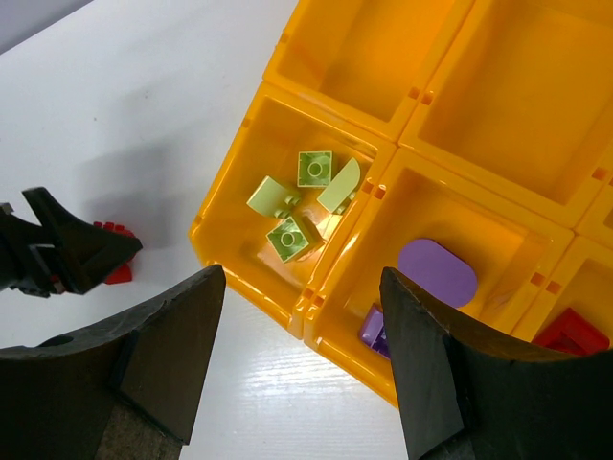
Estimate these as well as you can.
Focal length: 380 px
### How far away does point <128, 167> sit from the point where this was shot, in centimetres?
43.4 centimetres

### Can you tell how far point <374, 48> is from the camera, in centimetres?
33.5 centimetres

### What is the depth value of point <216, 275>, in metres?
0.141 metres

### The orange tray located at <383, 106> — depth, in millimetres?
332 millimetres

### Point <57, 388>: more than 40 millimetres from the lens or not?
Yes

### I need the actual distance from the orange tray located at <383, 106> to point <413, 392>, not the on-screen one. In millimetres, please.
281 millimetres

